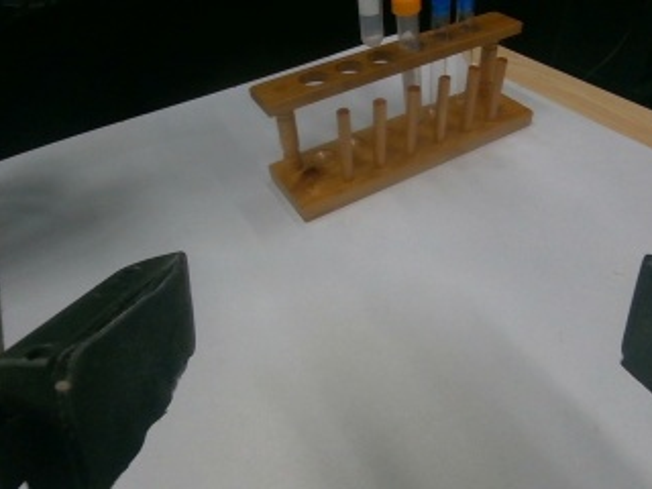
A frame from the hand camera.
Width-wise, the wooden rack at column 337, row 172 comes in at 10.3 cm.
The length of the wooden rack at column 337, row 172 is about 19.4 cm.
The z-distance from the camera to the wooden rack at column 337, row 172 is 35.8 cm.
